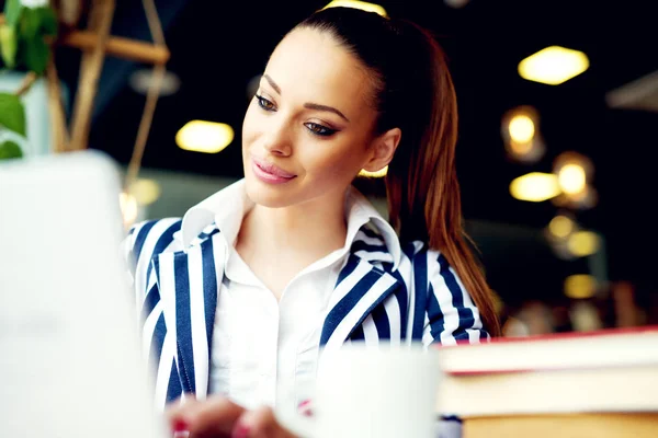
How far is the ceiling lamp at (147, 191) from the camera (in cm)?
674.6
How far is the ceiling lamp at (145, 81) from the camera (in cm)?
468.8
